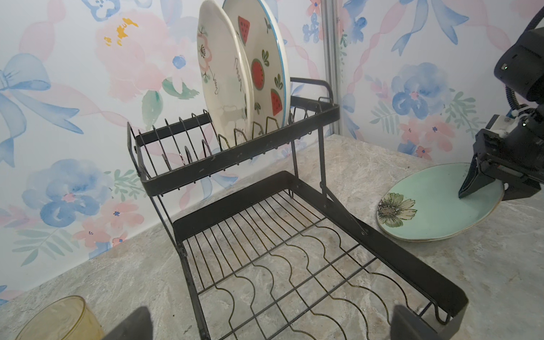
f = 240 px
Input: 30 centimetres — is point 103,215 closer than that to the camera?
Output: No
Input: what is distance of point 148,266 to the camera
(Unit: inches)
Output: Roughly 19.8 inches from the viewpoint.
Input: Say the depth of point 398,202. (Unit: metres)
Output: Depth: 0.496 metres.
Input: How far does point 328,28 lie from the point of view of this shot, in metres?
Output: That's 0.779 metres.
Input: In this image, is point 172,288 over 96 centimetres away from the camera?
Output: No
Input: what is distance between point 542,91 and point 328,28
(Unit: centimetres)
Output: I'd say 59.7 centimetres.
